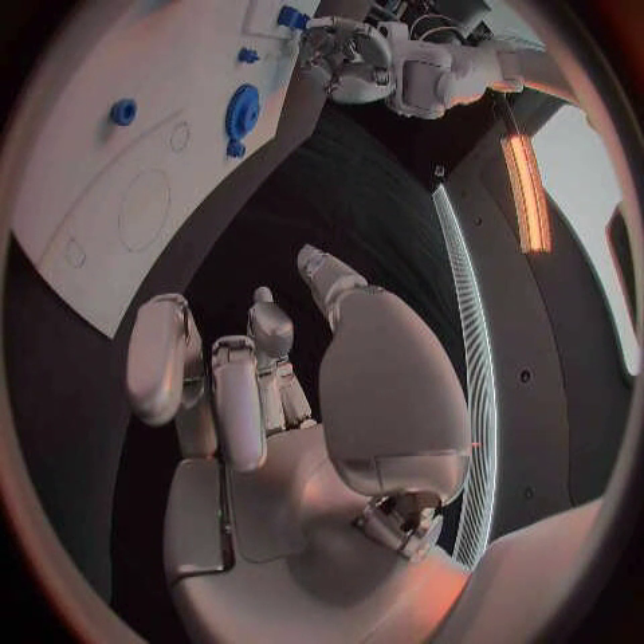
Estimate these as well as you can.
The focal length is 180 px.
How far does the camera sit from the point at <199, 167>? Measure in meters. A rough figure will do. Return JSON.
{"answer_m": 0.15}
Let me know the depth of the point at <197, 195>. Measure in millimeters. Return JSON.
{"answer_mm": 174}
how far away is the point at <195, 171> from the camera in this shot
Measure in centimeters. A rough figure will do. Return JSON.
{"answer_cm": 15}
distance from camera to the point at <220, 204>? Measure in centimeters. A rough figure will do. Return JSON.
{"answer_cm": 26}
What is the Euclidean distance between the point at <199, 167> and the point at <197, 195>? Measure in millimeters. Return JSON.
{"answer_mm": 33}
